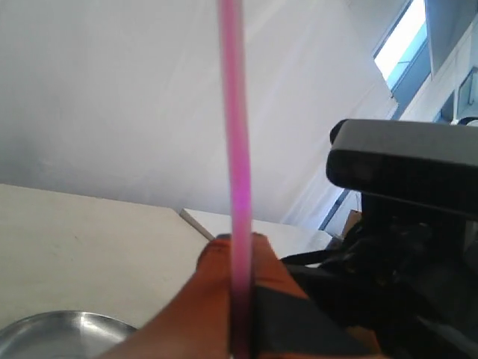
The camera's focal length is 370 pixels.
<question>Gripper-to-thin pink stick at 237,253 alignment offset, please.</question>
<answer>0.2 centimeters left, then 1.8 centimeters up</answer>
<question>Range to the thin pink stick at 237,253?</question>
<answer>approx. 9.3 centimeters</answer>
